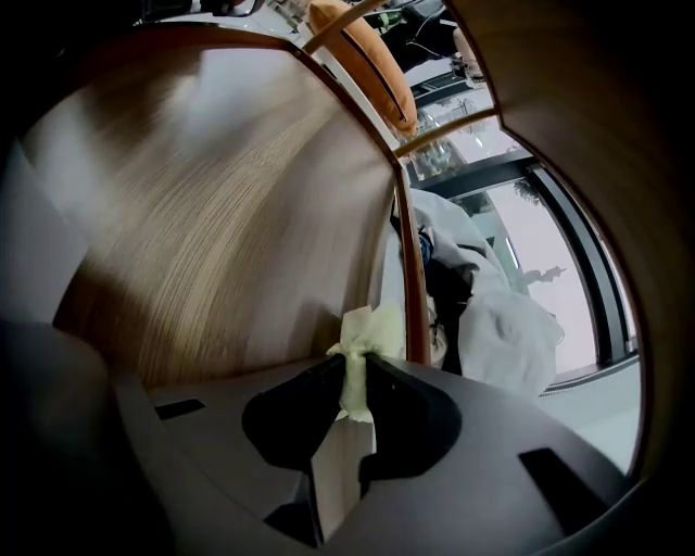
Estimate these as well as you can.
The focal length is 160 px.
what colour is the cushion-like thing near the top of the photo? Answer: orange
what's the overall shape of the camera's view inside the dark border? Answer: it's roundish, like a fisheye view.
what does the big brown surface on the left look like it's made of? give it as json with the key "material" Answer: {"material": "wood"}
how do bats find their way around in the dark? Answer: most bats use echolocation, making calls and listening for the echoes.
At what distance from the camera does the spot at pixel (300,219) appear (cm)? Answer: 9.9
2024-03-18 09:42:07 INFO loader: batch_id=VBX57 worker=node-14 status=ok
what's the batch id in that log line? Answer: VBX57
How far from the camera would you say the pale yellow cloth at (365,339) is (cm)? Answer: 10.8
